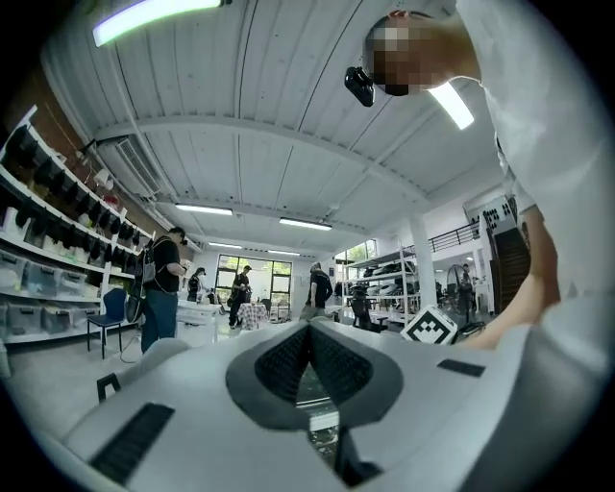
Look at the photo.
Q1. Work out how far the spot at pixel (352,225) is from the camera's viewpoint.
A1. ~4.08 meters.

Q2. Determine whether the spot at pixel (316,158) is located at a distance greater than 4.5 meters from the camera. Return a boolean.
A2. False

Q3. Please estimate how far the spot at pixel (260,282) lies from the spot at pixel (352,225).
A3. ~3.82 meters.

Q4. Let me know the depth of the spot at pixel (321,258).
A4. ~5.50 meters.

